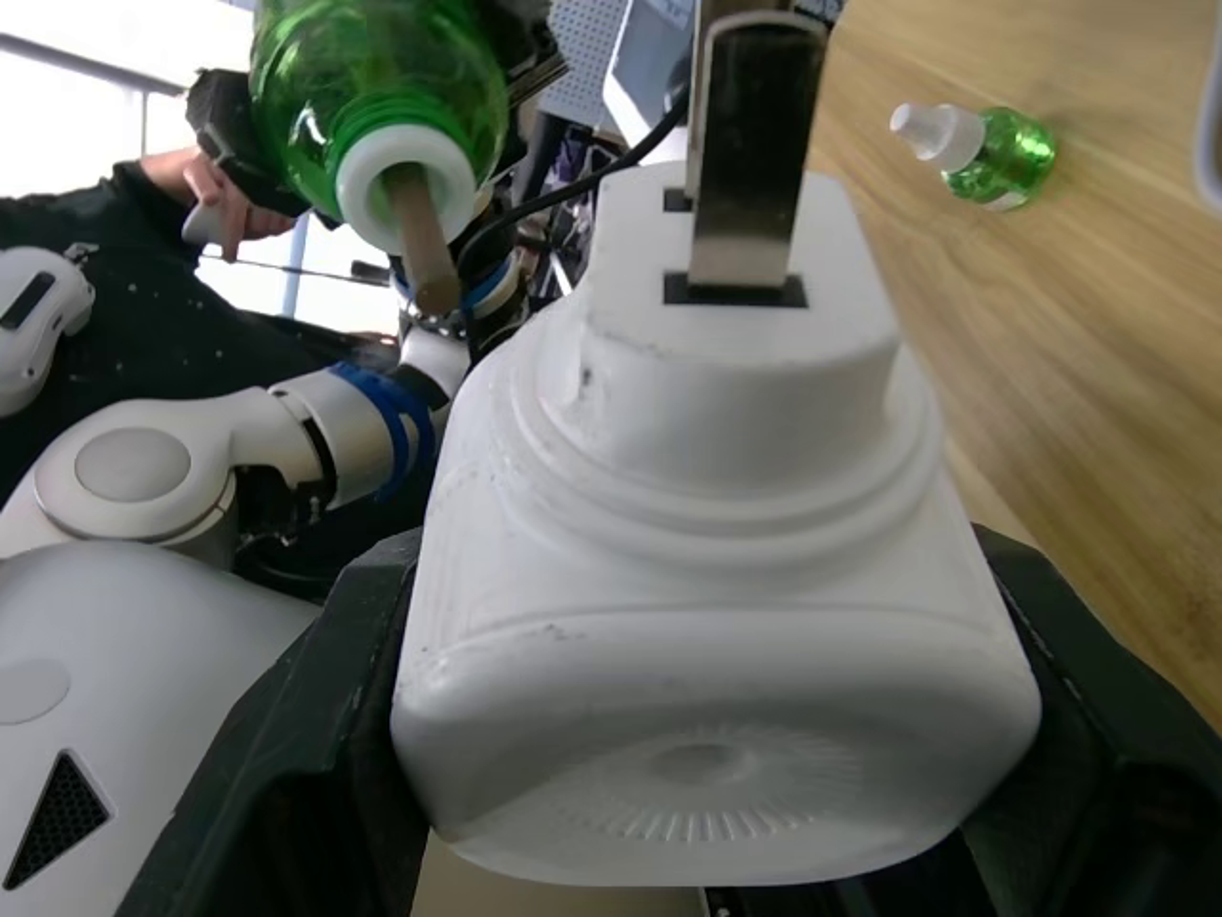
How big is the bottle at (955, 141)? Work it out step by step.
Actual size ≈ 8.3 cm
Edges: (891, 117), (1045, 176)
Apparent size = sqrt((1045 - 891)^2 + (176 - 117)^2) = 165 px
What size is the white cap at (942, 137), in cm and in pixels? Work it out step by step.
Actual size ≈ 4.0 cm
Edges: (899, 136), (983, 139)
Apparent size = sqrt((983 - 899)^2 + (139 - 136)^2) = 84 px
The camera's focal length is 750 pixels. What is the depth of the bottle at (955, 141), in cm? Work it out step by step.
Distance from the camera = focal length * actual size / apparent size = 750 * 8.3 / 165 = 37.7 cm
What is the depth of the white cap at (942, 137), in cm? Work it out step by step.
Distance from the camera = focal length * actual size / apparent size = 750 * 4.0 / 84 = 35.7 cm
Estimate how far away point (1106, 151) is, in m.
0.341
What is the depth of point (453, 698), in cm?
5.7
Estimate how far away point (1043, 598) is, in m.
0.070
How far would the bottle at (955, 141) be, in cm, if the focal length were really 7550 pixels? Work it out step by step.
Distance from the camera = focal length * actual size / apparent size = 7550 * 8.3 / 165 = 379.8 cm
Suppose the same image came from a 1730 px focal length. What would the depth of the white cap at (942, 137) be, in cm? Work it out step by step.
Distance from the camera = focal length * actual size / apparent size = 1730 * 4.0 / 84 = 82.4 cm
